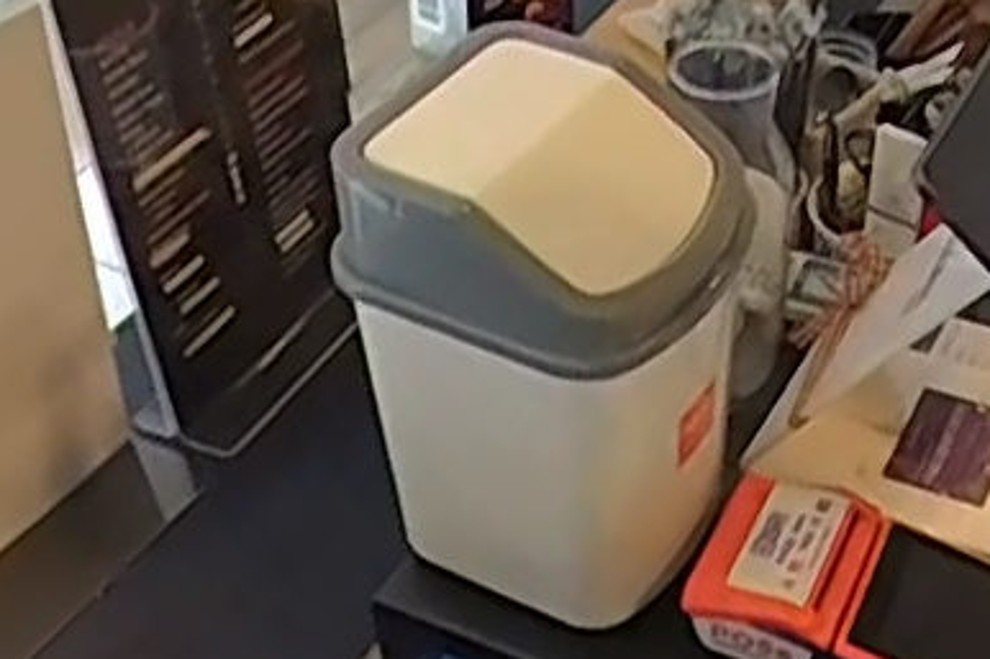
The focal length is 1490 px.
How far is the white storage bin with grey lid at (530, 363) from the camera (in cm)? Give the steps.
Edges: (563, 34), (563, 625)
True span: about 25.2 cm
Span in the image = 625 - 34 = 591 px
Depth = focal length * true span / span in the image = 1490 * 25.2 / 591 = 63.5 cm
